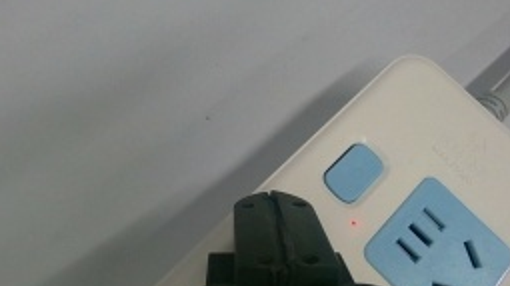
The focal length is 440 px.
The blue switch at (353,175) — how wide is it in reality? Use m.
Looks like 0.012 meters.

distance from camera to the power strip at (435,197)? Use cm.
The depth is 12.8 centimeters.

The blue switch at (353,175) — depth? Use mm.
I'd say 126 millimeters.

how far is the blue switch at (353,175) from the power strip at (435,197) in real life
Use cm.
About 2.6 centimeters, straight-line.

